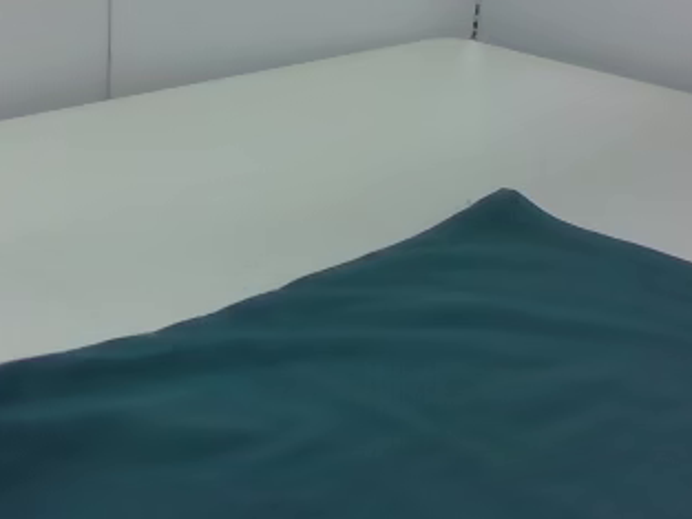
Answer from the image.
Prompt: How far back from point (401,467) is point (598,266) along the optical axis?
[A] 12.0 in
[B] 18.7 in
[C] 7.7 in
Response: C

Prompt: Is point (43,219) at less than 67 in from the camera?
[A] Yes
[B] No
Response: A

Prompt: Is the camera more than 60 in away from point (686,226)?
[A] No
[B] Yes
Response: A

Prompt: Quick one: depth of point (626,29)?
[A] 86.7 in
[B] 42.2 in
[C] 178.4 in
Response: B

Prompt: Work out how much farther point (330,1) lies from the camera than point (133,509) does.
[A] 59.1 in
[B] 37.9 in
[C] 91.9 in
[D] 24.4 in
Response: D

